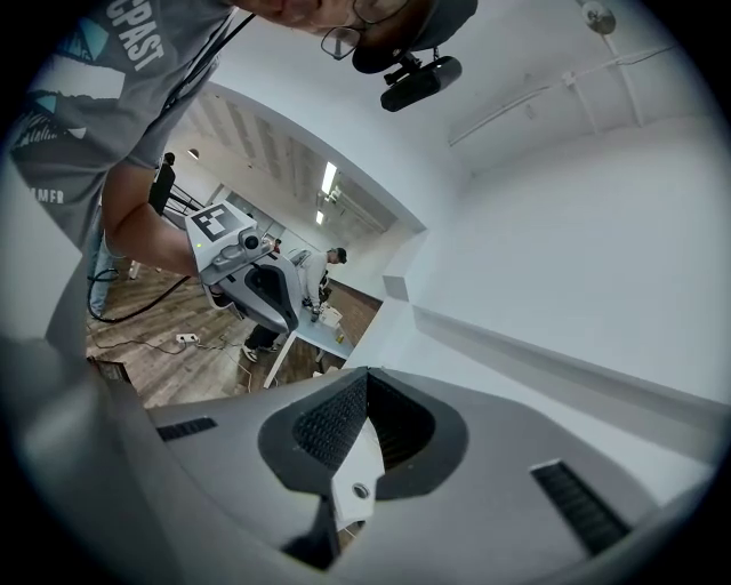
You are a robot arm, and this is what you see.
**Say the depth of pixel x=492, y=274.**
Around 0.821 m.

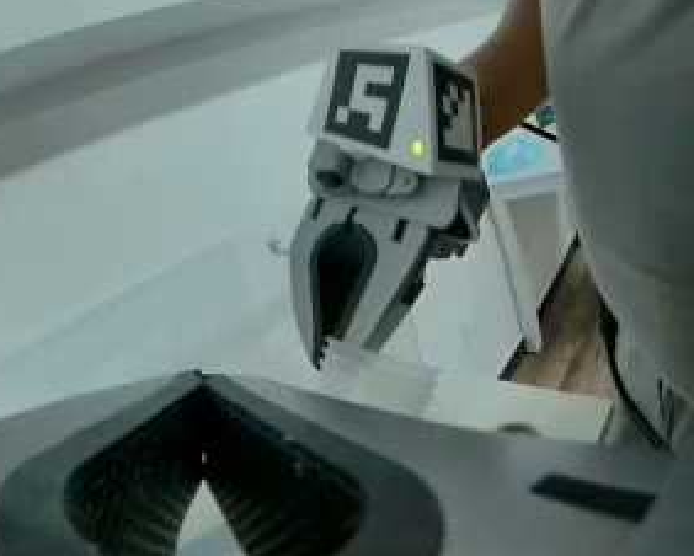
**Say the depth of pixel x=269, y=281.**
Around 0.785 m.

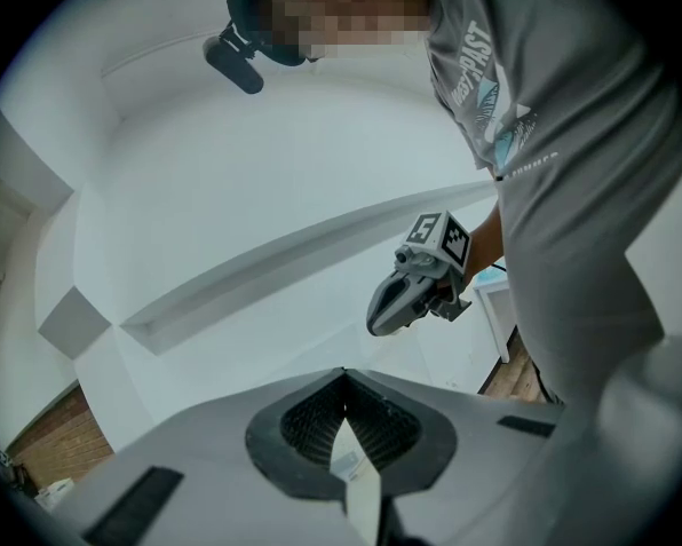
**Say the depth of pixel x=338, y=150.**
Around 0.785 m.

